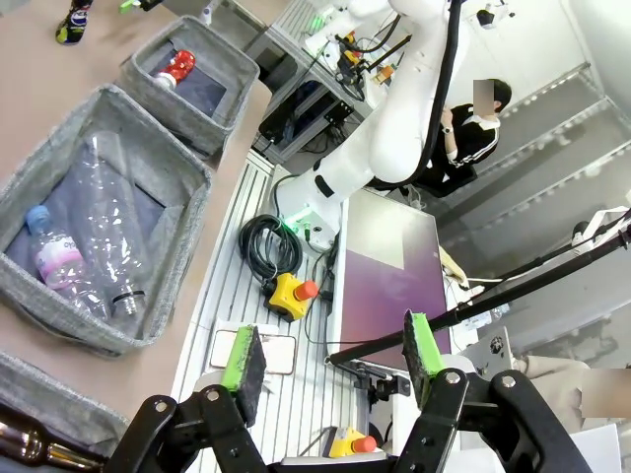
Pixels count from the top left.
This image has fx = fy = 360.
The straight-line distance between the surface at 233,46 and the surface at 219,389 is 30.4in.
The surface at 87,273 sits 13.0in from the camera.
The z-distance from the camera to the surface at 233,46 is 27.2in.
